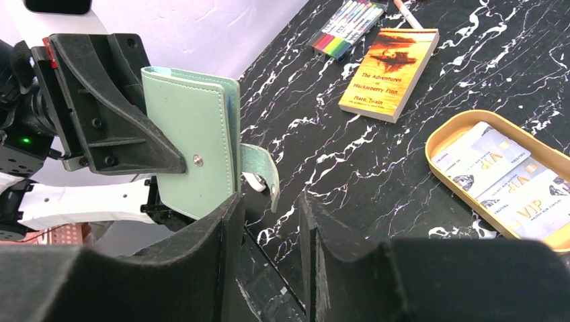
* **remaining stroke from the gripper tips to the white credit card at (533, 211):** 0.085m.
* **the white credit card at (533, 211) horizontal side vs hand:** Right.
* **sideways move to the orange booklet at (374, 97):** Right: 0.162m.
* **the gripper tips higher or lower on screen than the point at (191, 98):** Lower.
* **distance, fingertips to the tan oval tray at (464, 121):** 0.356m.
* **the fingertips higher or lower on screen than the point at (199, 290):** Higher.
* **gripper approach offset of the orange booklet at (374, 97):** 0.316m.
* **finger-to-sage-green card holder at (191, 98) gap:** 0.076m.
